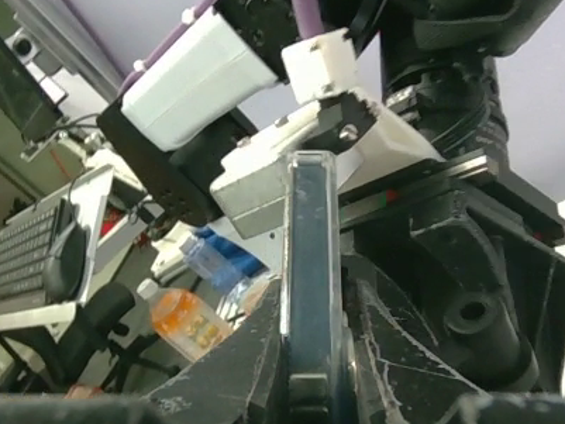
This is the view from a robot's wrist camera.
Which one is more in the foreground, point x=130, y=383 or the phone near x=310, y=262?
phone near x=310, y=262
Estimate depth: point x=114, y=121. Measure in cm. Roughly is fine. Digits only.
47
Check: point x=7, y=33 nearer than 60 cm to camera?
no
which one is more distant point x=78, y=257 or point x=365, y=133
point x=78, y=257
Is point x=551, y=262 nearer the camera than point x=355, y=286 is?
no
